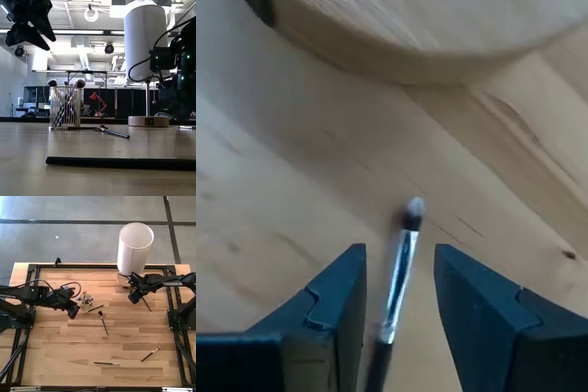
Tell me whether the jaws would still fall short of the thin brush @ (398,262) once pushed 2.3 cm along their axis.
nope

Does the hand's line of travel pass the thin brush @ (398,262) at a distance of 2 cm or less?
yep

